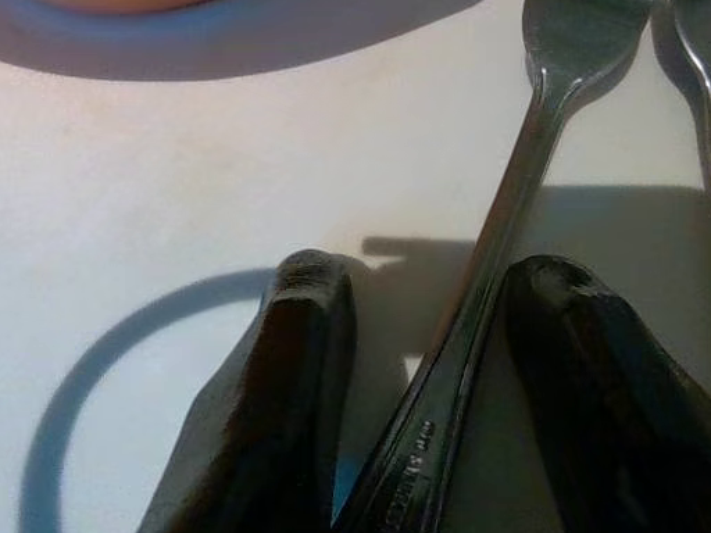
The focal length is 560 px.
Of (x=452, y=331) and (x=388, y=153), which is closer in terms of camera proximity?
(x=452, y=331)

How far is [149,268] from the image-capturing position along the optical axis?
0.108 metres

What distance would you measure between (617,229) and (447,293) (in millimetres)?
35

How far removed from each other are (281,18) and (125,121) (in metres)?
0.046

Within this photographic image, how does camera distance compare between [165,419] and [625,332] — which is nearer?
[625,332]

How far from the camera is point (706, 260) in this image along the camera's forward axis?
0.099m

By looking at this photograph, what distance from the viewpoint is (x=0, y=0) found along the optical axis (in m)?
0.148

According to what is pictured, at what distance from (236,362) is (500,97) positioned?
0.082 meters

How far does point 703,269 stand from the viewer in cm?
9.8

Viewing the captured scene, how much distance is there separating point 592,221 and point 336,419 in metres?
0.060

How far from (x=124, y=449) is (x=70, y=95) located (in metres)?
0.084

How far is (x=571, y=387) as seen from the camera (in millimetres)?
73

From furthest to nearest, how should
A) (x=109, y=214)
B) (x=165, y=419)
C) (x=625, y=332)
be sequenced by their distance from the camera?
(x=109, y=214)
(x=165, y=419)
(x=625, y=332)

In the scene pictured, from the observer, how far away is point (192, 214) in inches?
4.45

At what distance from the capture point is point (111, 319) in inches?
4.09

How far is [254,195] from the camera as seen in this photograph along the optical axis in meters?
0.114

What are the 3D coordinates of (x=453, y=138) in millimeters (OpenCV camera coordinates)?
(21, -27, 117)

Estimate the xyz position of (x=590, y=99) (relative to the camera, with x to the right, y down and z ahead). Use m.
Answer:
(0.051, -0.036, 0.117)

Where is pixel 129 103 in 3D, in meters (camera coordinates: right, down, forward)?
(-0.051, -0.037, 0.129)

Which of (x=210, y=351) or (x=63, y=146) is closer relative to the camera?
(x=210, y=351)

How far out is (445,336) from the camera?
9.4cm

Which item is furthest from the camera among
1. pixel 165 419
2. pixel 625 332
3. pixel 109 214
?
pixel 109 214
